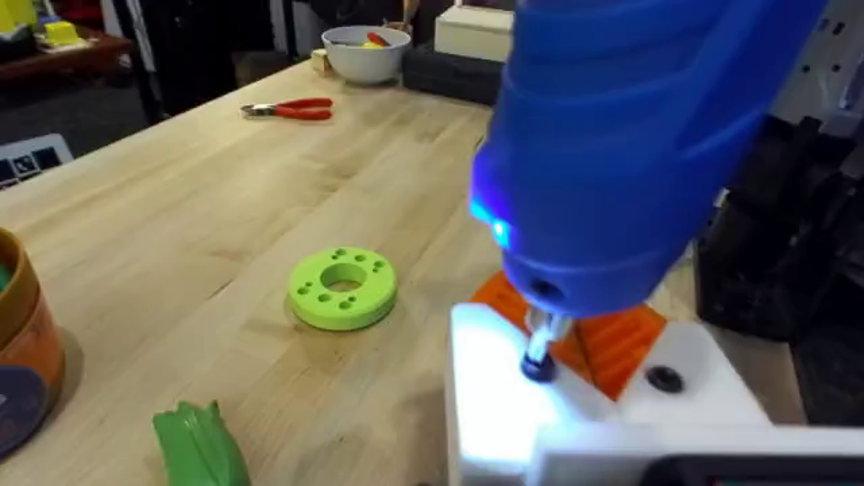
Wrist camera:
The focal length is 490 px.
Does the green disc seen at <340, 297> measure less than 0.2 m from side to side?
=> yes
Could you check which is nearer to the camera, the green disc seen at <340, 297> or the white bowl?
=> the green disc
